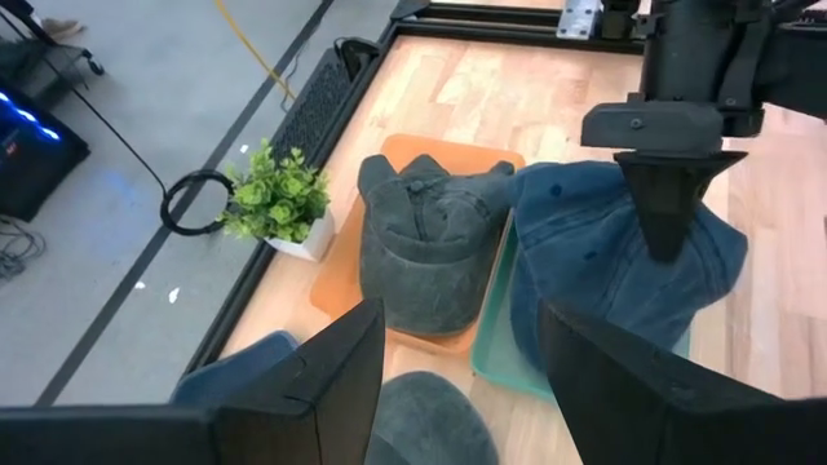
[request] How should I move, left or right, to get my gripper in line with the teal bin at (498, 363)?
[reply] Right
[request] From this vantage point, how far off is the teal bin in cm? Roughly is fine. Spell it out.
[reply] Forty-six centimetres
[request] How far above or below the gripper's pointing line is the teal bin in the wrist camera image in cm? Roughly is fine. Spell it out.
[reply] Twenty-three centimetres down
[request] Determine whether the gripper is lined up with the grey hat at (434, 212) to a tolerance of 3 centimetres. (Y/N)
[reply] N
